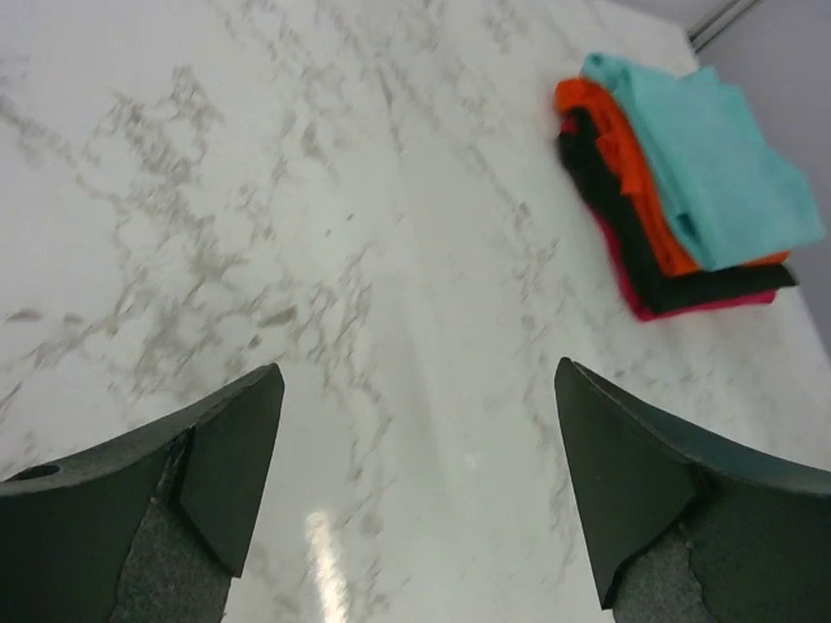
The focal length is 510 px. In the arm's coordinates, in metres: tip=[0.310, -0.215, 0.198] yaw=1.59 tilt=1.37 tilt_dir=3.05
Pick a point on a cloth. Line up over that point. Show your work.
Cloth: pixel (618, 146)
Going straight down, the gripper lands at: (279, 468)
Offset right in the picture ≈ 0.247 m
Offset up in the picture ≈ 0.285 m
Picture right, in the arm's axes = (cos(yaw), sin(yaw)) = (cos(1.59), sin(1.59)) = (-0.019, 1.000)
Picture up, in the arm's axes = (-sin(yaw), cos(yaw)) = (-1.000, -0.019)
Move = offset right * picture right + offset up * picture up = 0.247 * (-0.019, 1.000) + 0.285 * (-1.000, -0.019) = (-0.290, 0.242) m
Goal = tip + move = (0.310, -0.215) + (-0.290, 0.242) = (0.020, 0.027) m
Distance to move = sqrt((-0.290)^2 + 0.242^2) = 0.378 m
Lined up already (within 0.02 m)? 0.378 >= 0.02, so no
